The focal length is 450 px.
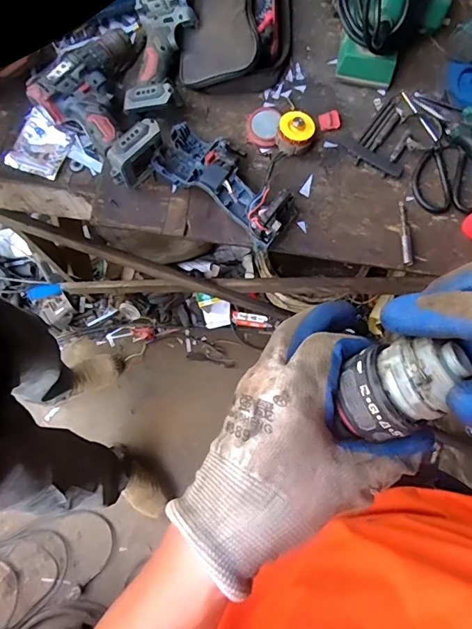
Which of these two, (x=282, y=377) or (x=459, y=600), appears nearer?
(x=282, y=377)

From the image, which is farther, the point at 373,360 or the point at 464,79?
the point at 464,79

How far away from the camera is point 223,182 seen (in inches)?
21.80

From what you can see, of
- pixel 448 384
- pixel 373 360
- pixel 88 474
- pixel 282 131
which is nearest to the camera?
pixel 448 384

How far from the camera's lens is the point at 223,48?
561mm

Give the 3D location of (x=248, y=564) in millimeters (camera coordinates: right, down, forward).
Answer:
(6, 117, 209)

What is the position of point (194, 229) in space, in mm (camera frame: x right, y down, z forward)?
(-55, -111, 586)

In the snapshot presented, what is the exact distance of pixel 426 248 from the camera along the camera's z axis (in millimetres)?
591

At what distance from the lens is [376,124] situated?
60.8cm

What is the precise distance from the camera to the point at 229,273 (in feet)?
4.624

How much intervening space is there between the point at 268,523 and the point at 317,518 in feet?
0.080

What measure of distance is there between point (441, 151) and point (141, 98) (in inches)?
15.89

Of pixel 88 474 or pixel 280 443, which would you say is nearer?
pixel 280 443

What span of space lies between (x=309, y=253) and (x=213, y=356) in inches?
36.00

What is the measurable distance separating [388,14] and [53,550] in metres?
1.601

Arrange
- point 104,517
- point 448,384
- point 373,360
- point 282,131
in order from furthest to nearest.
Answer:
1. point 104,517
2. point 282,131
3. point 373,360
4. point 448,384

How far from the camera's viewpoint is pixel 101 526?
1.403 metres

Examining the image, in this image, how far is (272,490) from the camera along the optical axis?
8.20 inches

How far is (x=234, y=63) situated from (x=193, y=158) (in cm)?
12.5

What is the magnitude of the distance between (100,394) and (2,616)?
0.773 meters

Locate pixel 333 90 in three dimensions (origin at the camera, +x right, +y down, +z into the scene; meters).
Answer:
(0.134, -0.308, 0.612)

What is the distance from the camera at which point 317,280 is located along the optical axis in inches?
34.07

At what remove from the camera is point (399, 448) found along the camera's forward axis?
0.786ft
